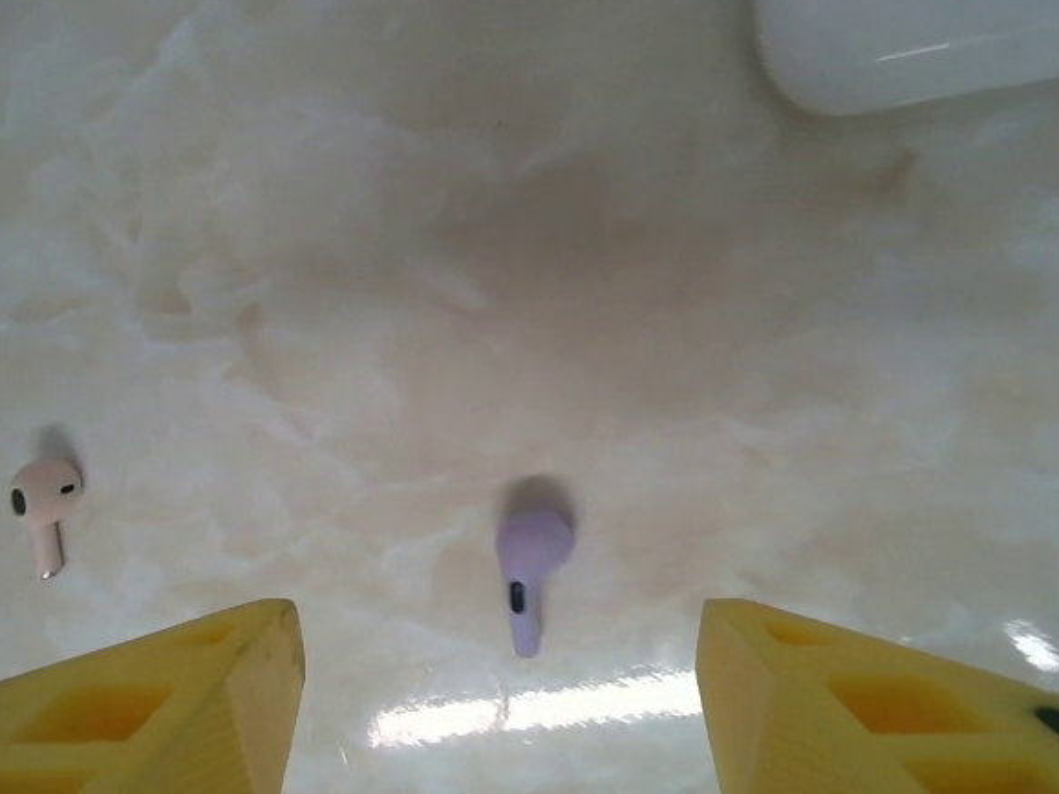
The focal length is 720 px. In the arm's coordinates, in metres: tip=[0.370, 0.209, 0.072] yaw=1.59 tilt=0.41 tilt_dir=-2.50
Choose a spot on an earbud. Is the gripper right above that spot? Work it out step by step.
Earbud: pixel (46, 487)
Spot straight below the gripper: (569, 495)
Error right in the image ≈ -0.123 m
Error up in the image ≈ -0.004 m
Image right, in the arm's axes = (cos(yaw), sin(yaw)) = (cos(1.59), sin(1.59)) = (-0.019, 1.000)
Image up, in the arm's axes = (-sin(yaw), cos(yaw)) = (-1.000, -0.019)
Move = error right * image right + error up * image up = -0.123 * (-0.019, 1.000) + (-0.004) * (-1.000, -0.019) = (0.006, -0.123) m
Target = tip + move = (0.370, 0.209) + (0.006, -0.123) = (0.376, 0.086) m
Distance to move = sqrt(0.006^2 + (-0.123)^2) = 0.123 m
Lined up (within 0.02 m)? 0.123 >= 0.02, so no
